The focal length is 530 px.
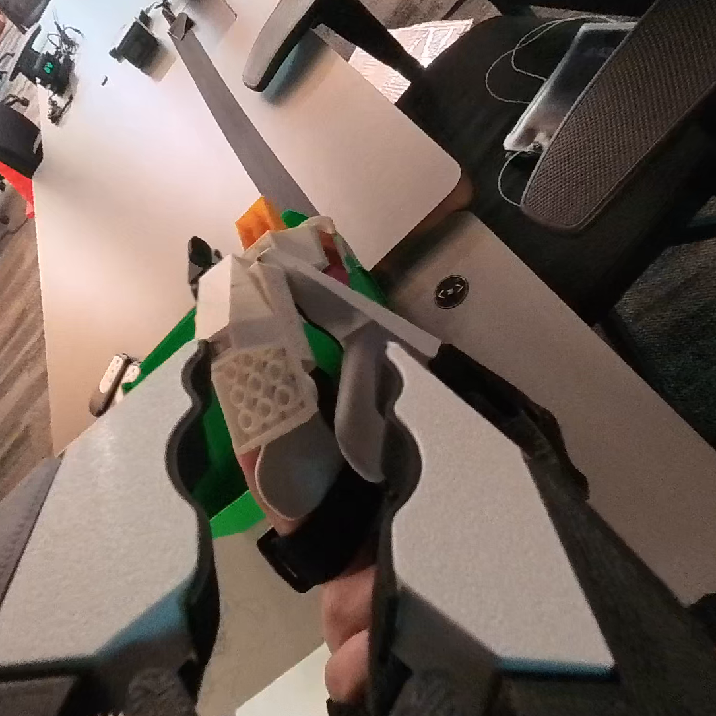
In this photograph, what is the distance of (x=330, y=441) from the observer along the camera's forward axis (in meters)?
0.18

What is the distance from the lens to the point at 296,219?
531mm

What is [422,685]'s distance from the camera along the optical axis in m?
0.06

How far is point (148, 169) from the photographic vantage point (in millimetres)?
1018

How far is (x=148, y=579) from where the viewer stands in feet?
0.22

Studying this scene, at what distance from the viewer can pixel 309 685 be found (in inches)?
18.32

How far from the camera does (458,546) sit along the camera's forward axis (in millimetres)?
77

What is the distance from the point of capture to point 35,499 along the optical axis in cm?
7.7
